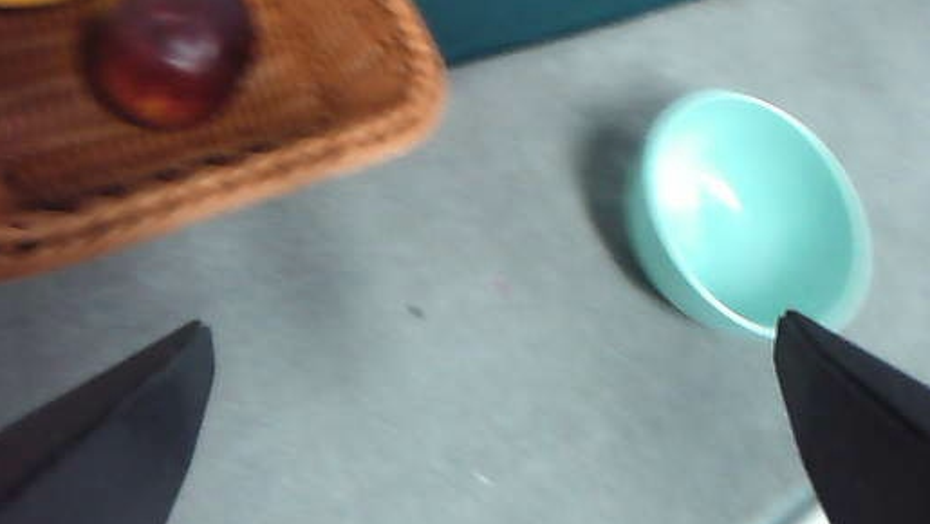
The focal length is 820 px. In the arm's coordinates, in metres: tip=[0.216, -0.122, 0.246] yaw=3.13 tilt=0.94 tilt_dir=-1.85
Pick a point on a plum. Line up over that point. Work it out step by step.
Plum: pixel (170, 44)
Where the gripper would land: (297, 514)
Offset right in the picture ≈ -0.072 m
Offset up in the picture ≈ 0.143 m
Picture right, in the arm's axes = (cos(yaw), sin(yaw)) = (cos(3.13), sin(3.13)) = (-1.000, 0.012)
Picture up, in the arm's axes = (-sin(yaw), cos(yaw)) = (-0.012, -1.000)
Move = offset right * picture right + offset up * picture up = -0.072 * (-1.000, 0.012) + 0.143 * (-0.012, -1.000) = (0.070, -0.144) m
Target = tip + move = (0.216, -0.122) + (0.070, -0.144) = (0.286, -0.266) m
Length of the move = sqrt(0.070^2 + (-0.144)^2) = 0.160 m
Lined up already (within 0.02 m)? 0.160 >= 0.02, so no
